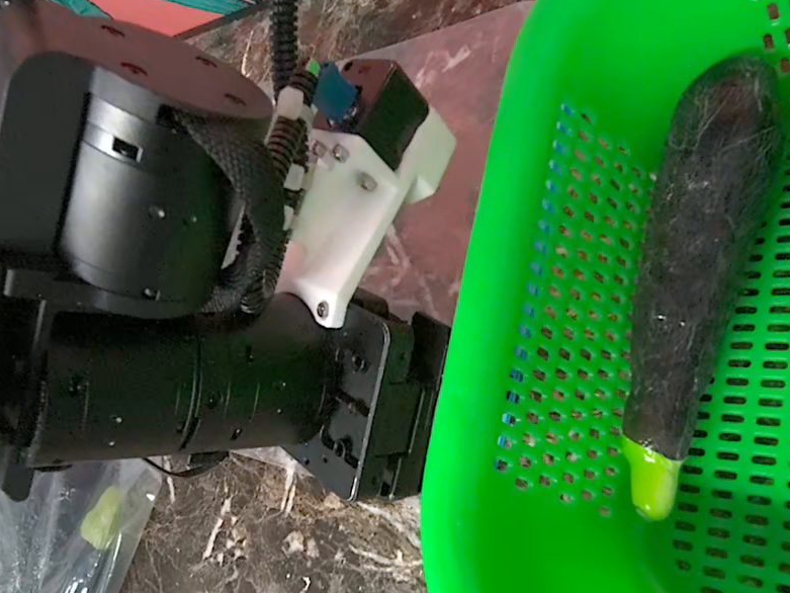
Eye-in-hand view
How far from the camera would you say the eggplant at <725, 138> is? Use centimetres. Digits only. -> 24.7
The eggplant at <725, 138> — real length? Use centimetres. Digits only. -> 15.4
